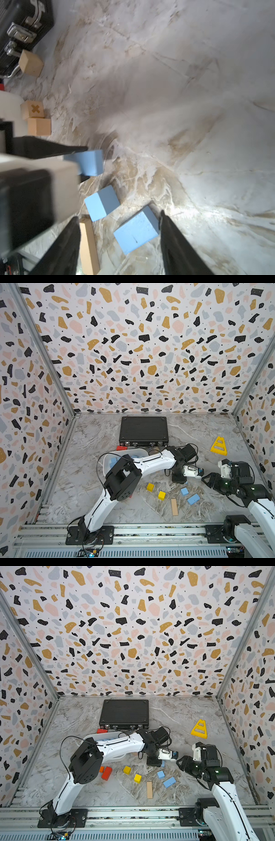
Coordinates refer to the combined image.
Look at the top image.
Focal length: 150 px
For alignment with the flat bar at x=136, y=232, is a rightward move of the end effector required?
Yep.

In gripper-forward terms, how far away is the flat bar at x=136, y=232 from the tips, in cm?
Roughly 5.4 centimetres ahead of the tips.

